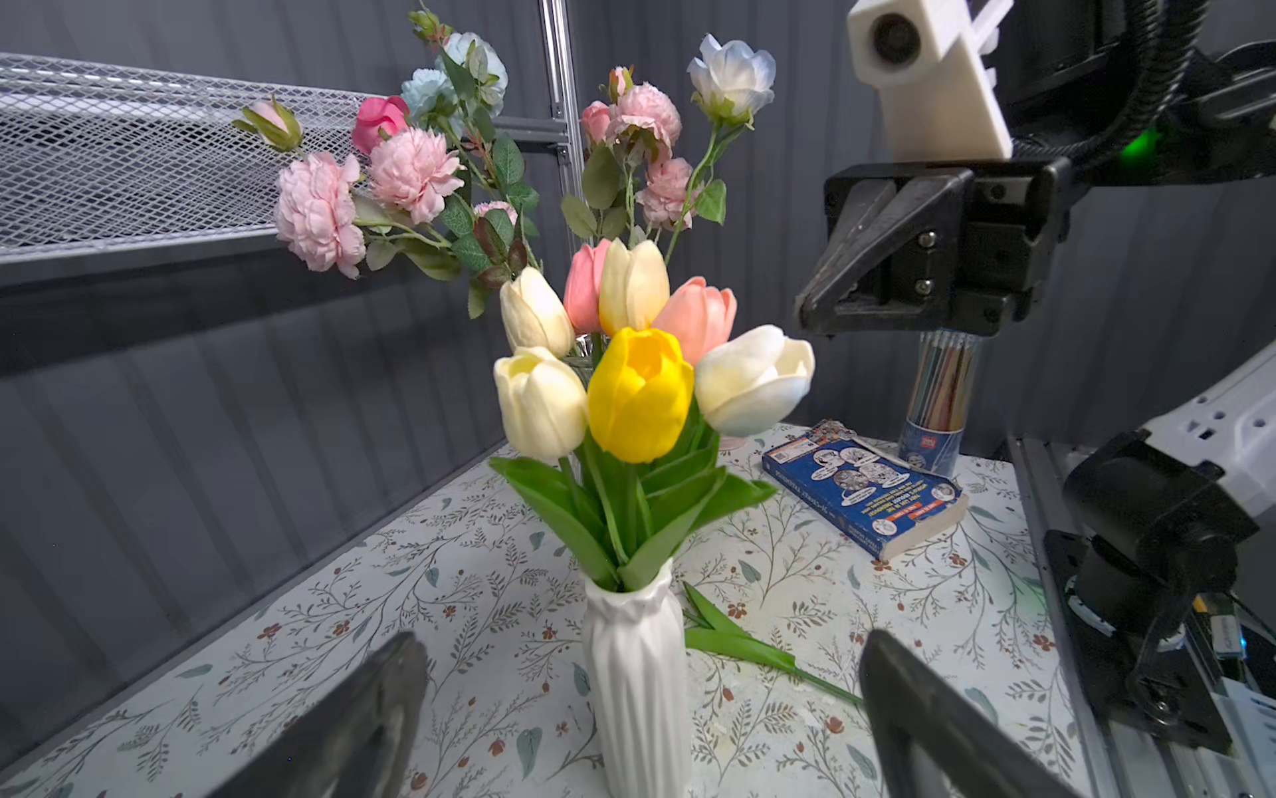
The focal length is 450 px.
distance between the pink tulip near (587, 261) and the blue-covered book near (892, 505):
44.6 centimeters
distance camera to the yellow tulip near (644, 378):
13.5 centimeters
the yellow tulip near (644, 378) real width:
3.2 centimeters
